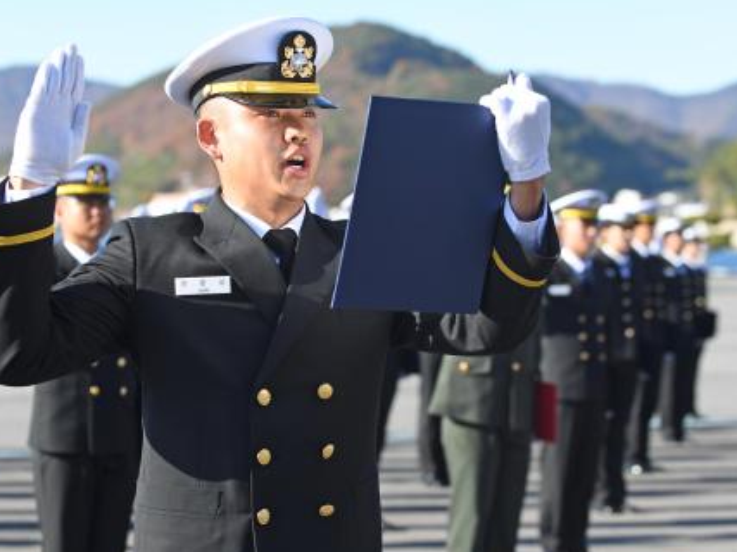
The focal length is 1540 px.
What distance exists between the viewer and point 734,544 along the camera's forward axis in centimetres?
955

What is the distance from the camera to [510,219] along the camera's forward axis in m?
2.90

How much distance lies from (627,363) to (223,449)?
26.3 ft

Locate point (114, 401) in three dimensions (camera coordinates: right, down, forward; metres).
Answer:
(-0.99, 0.49, 5.98)

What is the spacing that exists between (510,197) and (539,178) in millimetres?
82

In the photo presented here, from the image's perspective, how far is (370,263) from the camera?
286 centimetres

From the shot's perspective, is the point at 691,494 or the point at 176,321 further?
the point at 691,494

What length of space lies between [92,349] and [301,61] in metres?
0.73

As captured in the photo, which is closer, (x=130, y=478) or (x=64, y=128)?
(x=64, y=128)

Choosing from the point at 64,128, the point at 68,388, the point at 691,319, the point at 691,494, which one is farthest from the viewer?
the point at 691,319

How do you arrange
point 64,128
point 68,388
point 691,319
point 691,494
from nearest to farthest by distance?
point 64,128, point 68,388, point 691,494, point 691,319

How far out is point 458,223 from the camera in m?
2.91

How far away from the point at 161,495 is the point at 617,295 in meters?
6.72

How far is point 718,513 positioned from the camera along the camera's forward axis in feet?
35.1

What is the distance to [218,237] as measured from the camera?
10.1ft

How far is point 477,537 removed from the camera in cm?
677

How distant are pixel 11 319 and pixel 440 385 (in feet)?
15.0

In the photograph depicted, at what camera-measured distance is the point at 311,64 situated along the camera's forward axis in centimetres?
315

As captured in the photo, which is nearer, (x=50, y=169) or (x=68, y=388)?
(x=50, y=169)

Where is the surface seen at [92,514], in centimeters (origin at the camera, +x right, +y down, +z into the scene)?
(-107, 92, 591)

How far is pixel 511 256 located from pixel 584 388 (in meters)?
6.20

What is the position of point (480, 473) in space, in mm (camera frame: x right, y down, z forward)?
(506, 891, 6929)

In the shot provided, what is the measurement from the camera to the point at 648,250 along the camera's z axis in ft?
45.4
